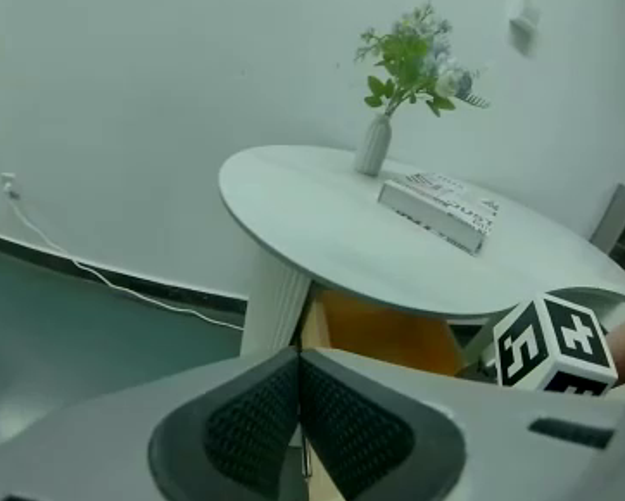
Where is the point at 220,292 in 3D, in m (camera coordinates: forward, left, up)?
(0.995, 0.364, -0.173)

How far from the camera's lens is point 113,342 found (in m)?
0.774

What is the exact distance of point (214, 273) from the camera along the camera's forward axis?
0.945 metres

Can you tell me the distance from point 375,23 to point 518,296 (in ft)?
2.288

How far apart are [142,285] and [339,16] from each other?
3.788 feet

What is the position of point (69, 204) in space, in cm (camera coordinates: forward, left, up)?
(72.4, 89.2, 15.1)

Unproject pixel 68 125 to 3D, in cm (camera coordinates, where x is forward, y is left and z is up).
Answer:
(57.4, 78.1, 38.8)

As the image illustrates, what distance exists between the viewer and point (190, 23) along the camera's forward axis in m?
0.483

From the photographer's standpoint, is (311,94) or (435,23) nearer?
(435,23)

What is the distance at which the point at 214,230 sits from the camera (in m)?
0.838

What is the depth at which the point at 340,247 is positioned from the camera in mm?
268

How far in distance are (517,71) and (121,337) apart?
1.636m

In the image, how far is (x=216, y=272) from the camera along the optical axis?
939 mm

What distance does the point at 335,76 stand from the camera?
604mm

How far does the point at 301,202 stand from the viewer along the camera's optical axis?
0.333 metres

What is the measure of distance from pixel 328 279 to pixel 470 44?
2.746 ft

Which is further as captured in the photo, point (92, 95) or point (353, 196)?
point (92, 95)

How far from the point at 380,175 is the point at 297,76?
347mm

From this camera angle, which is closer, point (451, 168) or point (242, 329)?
point (451, 168)

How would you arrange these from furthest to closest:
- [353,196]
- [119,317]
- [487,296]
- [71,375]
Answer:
[119,317]
[71,375]
[353,196]
[487,296]

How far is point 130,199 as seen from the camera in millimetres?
743

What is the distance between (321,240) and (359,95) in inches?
22.21

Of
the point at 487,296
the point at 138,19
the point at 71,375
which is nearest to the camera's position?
the point at 487,296
